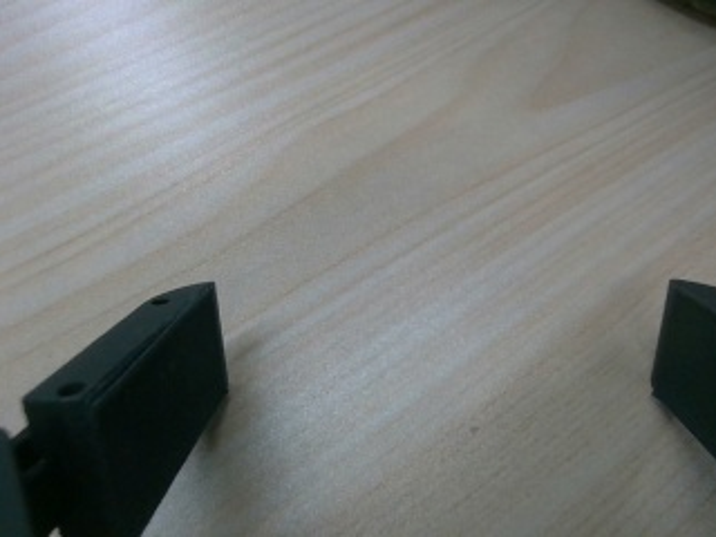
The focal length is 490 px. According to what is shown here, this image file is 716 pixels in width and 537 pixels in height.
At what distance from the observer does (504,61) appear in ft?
0.484

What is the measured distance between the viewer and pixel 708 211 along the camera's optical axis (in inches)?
4.66

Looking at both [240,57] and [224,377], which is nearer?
[224,377]

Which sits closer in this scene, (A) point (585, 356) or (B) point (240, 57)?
(A) point (585, 356)

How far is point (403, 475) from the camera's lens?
0.315ft

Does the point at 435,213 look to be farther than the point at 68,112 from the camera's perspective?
No

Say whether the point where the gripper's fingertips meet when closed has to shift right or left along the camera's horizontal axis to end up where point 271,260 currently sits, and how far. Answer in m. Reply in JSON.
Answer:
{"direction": "left", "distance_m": 0.040}

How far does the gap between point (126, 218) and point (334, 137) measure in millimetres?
58

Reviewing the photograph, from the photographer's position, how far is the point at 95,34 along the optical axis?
0.536 ft

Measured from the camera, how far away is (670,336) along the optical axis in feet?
0.262

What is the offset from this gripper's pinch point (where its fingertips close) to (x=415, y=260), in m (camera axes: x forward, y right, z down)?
(0.006, -0.006, -0.009)

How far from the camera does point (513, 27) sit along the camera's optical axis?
154 mm

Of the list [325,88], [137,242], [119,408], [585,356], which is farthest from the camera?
[325,88]

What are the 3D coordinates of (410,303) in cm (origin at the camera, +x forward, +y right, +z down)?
(11.3, 1.2, 0.8)

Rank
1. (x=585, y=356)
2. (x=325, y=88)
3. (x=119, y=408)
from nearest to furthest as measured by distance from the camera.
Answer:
(x=119, y=408), (x=585, y=356), (x=325, y=88)

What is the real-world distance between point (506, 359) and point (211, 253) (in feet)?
0.245

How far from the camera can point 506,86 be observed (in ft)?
0.467

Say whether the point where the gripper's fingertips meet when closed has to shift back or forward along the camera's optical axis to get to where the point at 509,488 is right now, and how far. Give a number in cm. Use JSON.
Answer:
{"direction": "back", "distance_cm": 1.9}

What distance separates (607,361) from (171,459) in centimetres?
8.8

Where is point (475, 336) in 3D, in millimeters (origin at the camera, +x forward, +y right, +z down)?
(108, 27, 15)

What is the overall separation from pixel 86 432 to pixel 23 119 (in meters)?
0.125

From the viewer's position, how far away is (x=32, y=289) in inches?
4.81

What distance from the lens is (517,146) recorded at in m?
0.132

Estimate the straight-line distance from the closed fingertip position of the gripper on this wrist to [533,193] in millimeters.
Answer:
40

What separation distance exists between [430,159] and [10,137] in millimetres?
118

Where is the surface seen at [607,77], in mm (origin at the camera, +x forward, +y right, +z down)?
(142, 76, -59)

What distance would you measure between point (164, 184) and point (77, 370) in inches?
3.07
